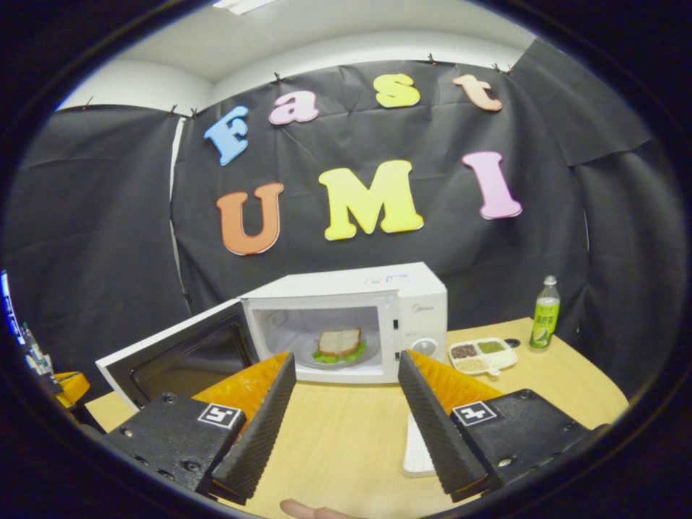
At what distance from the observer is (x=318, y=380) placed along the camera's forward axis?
467 mm

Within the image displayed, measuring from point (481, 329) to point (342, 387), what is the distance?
49.3 cm

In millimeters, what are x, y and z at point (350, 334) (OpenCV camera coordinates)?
(14, 229, 589)

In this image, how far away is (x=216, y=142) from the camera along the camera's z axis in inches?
31.62

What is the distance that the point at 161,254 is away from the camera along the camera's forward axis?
0.77 meters

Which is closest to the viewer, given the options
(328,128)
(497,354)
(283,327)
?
(497,354)

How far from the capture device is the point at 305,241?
32.22 inches

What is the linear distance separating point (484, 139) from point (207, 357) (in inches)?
44.70

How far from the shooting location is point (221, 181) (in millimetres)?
818

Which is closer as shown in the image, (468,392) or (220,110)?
(468,392)

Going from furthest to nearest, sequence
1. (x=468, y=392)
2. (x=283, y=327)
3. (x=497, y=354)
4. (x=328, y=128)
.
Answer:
(x=328, y=128)
(x=283, y=327)
(x=497, y=354)
(x=468, y=392)

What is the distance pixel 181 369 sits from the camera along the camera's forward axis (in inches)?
9.97

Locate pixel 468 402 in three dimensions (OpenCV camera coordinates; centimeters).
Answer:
(5.5, 7.1, 7.2)

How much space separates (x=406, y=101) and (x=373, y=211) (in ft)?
1.94

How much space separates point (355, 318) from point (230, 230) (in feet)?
2.02

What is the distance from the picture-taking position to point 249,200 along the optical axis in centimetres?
81.6

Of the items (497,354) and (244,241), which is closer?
(497,354)

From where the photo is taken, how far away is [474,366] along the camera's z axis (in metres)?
0.42

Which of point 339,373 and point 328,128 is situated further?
point 328,128

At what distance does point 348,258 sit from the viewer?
81.2cm

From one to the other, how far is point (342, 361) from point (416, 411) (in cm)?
43.8

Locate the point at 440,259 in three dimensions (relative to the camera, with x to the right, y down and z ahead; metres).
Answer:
(0.324, 0.000, 0.741)

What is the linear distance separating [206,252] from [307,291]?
0.63m
